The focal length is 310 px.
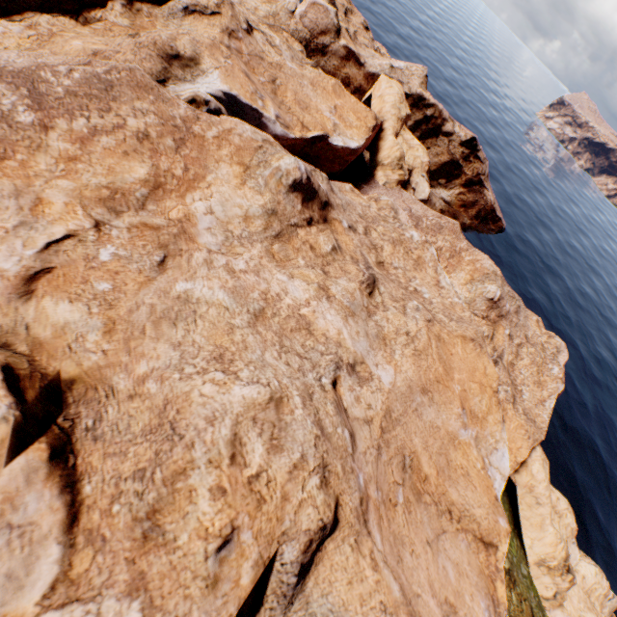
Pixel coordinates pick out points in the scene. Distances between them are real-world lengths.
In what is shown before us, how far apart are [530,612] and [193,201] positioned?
40983 millimetres

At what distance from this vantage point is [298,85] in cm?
3434

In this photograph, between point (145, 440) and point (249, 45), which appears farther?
point (249, 45)

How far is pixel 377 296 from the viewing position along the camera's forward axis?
21.9 m

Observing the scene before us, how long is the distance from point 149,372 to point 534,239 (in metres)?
87.7

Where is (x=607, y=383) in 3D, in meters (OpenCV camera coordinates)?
(55.91, 13.96, 57.62)

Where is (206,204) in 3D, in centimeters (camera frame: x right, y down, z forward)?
(-603, -614, 1828)

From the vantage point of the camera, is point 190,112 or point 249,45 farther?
point 249,45

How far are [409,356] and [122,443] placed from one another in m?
15.5

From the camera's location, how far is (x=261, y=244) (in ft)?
64.0

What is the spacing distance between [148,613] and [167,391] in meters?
6.30

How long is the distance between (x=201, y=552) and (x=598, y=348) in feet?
268

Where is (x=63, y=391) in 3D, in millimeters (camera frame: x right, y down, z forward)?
(-9003, 3060, 11320)

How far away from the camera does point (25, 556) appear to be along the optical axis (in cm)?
860

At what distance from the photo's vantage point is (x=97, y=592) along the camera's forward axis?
28.7 ft

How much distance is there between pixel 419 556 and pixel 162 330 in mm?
15649

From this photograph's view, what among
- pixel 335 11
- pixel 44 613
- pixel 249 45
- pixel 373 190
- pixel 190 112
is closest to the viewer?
pixel 44 613

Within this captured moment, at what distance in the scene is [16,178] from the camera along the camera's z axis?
13406 millimetres

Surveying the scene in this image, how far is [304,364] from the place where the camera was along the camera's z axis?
1523 centimetres

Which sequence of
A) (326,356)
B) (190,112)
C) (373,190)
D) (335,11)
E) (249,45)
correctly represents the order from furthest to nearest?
(335,11) → (373,190) → (249,45) → (190,112) → (326,356)

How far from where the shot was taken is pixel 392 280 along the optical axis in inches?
976

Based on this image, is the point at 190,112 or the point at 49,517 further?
the point at 190,112

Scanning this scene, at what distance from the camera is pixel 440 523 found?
53.0ft
